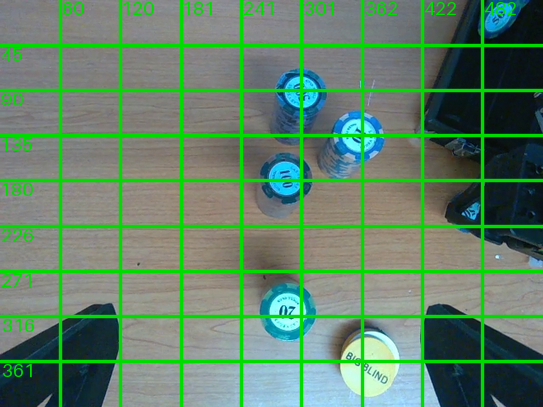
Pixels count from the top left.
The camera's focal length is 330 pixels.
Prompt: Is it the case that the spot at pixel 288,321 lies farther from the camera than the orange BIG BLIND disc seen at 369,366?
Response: no

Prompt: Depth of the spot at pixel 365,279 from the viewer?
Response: 12.1 inches

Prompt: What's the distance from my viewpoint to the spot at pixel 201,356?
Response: 11.4 inches

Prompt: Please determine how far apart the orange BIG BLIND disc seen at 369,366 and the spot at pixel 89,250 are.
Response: 10.4 inches

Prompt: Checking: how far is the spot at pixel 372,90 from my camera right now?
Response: 13.2 inches

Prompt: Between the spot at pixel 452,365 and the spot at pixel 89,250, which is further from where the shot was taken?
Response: the spot at pixel 89,250

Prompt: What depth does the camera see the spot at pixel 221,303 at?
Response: 11.7 inches

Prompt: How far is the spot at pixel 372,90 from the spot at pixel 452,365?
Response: 12.0 inches

